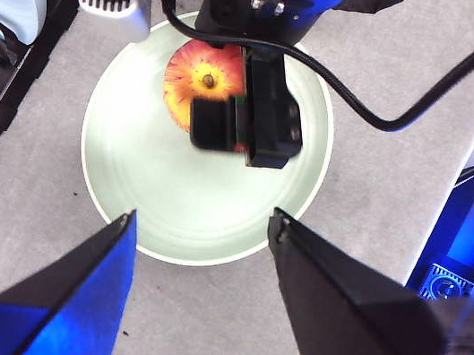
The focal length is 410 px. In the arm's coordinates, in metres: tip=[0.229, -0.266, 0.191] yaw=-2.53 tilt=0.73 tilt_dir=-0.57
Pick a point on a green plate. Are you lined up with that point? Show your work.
Green plate: pixel (203, 204)
Where the gripper would land if lowered vertically: (286, 247)
Gap right in the image ≈ -0.061 m
Gap up in the image ≈ 0.034 m
Image right, in the arm's axes = (cos(yaw), sin(yaw)) = (cos(-2.53), sin(-2.53)) = (-0.819, -0.574)
Image up, in the arm's axes = (-sin(yaw), cos(yaw)) = (0.574, -0.819)
Move = gap right · image right + gap up · image up = -0.061 · (-0.819, -0.574) + 0.034 · (0.574, -0.819) = (0.069, 0.007) m
Goal = tip + move = (0.229, -0.266) + (0.069, 0.007) = (0.298, -0.259) m
Length of the move = √(0.069² + 0.007²) = 0.069 m
Lined up (within 0.02 m)? 0.069 ≥ 0.02, so no
